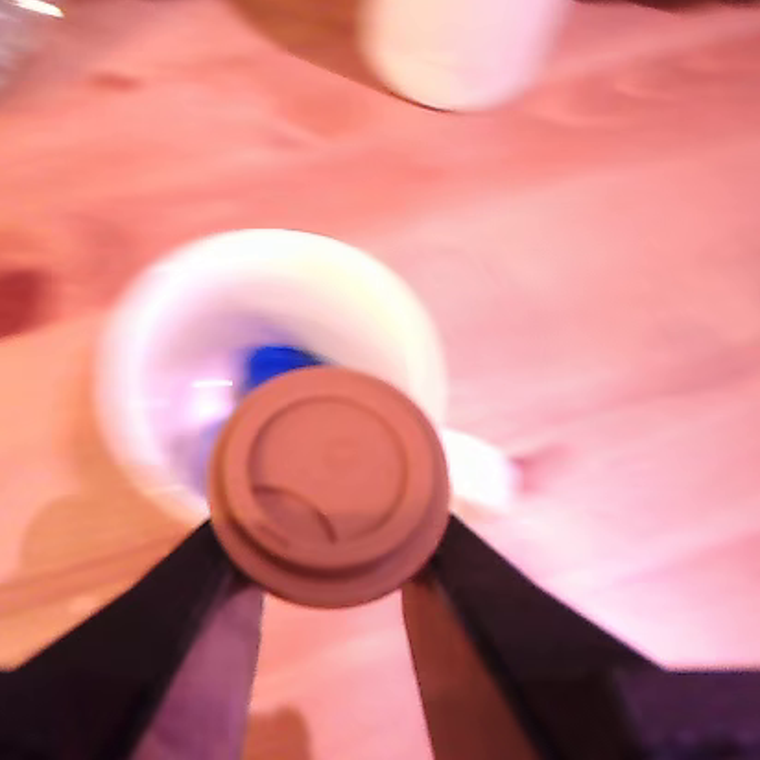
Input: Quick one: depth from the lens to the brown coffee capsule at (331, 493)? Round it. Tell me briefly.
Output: 9 cm, roughly.
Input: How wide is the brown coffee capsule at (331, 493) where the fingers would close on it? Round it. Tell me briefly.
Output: Somewhere near 3 cm.
